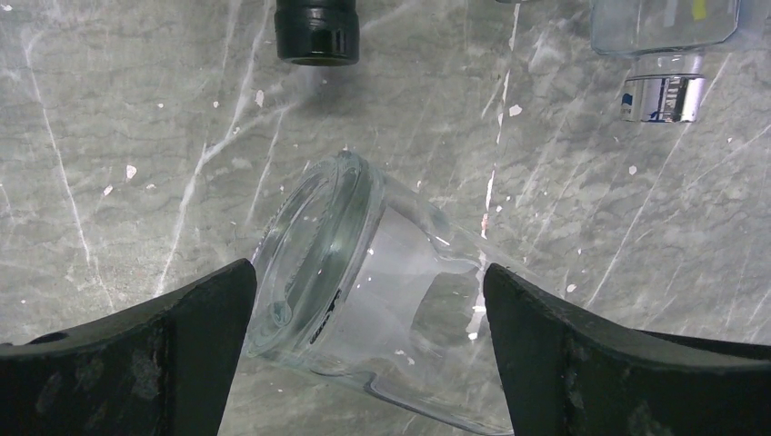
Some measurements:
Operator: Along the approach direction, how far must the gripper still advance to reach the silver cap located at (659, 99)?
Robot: about 8.8 centimeters
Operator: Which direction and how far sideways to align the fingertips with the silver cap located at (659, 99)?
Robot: right by 14.1 centimeters
